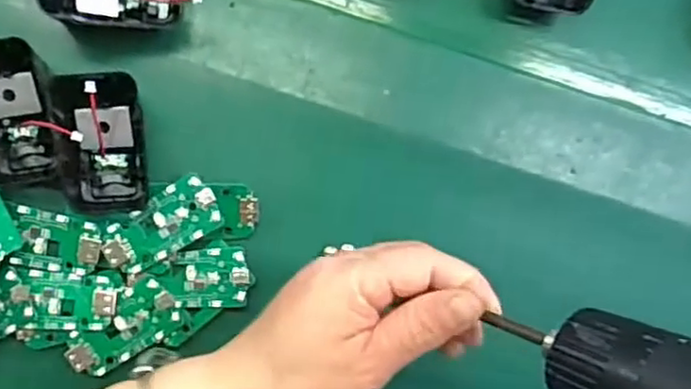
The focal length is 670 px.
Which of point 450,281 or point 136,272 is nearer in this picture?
point 450,281

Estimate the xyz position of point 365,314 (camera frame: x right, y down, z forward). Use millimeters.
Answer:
(7, 47, 258)

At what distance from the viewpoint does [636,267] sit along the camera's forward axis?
0.470 meters

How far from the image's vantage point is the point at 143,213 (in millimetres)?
347

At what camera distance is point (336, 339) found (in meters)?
0.251

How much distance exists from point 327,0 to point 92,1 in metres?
0.125

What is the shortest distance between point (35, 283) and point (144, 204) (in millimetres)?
75

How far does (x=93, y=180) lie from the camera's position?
344mm

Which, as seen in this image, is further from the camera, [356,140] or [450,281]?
[356,140]

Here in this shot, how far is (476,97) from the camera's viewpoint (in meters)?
0.387

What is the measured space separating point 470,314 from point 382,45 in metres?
0.180

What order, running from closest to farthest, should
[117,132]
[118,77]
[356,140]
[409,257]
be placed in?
[409,257] → [118,77] → [117,132] → [356,140]

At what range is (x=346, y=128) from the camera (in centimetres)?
56.1

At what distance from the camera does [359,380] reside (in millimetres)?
252

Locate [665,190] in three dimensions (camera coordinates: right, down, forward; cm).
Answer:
(17.2, 0.0, 38.8)

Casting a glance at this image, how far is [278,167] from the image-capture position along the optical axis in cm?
58.1

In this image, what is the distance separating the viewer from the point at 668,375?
20.1 cm

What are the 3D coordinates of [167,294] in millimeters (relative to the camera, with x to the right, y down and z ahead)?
(-96, 54, 348)

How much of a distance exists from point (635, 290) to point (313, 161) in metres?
0.262

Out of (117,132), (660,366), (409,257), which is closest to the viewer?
(660,366)

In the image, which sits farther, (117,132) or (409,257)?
(117,132)

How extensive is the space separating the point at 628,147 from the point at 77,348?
0.318 m

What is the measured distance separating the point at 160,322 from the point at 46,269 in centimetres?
6.8
